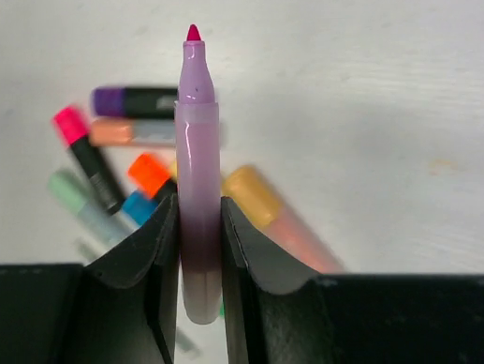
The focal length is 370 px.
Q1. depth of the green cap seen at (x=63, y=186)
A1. Somewhere near 0.339 meters.

